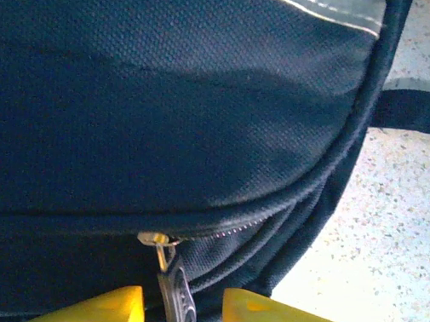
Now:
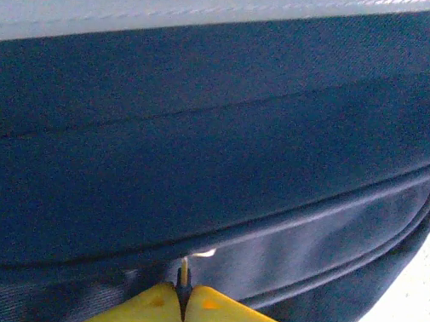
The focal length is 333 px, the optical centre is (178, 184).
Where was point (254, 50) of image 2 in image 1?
out of view
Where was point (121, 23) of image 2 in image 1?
out of view
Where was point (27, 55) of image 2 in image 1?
out of view
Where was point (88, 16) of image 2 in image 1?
out of view
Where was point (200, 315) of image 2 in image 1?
on the gripper
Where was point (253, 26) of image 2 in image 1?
out of view
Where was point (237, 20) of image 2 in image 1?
out of view
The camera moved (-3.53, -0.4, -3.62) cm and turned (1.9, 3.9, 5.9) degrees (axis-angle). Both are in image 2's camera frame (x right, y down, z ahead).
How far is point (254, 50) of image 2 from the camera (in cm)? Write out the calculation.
In image 1: out of view, so can't triangulate
Estimated depth ≈ 10.6 cm
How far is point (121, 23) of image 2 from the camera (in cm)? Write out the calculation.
In image 1: out of view, so can't triangulate
Estimated depth ≈ 9.3 cm
